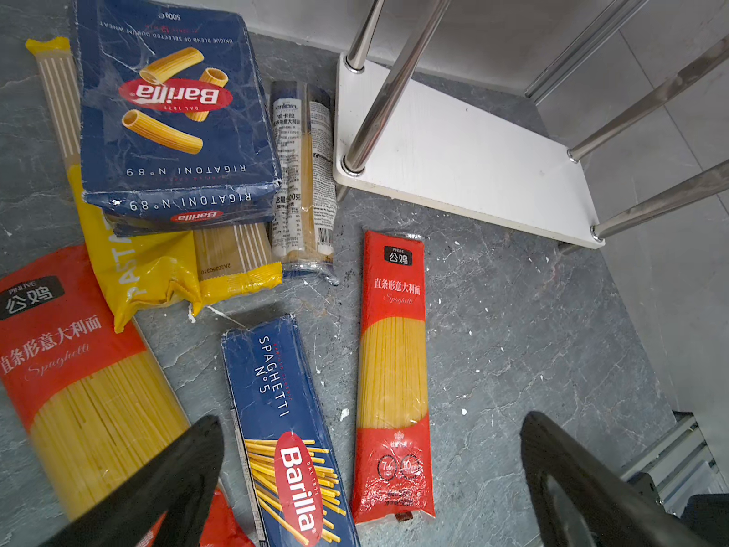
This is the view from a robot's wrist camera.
Q: How far does the spot at pixel column 187, row 371 lie from the point of view of this shot, in inches? Leave out the unit.
A: 11.6
Q: Which sits further from the lens, the spot at pixel column 172, row 493 or the spot at pixel column 274, row 305?
A: spot at pixel column 274, row 305
Q: Can you measure the spot at pixel column 342, row 490 to the spot at pixel column 281, row 318, in inches? Leave out the unit.
A: 6.2
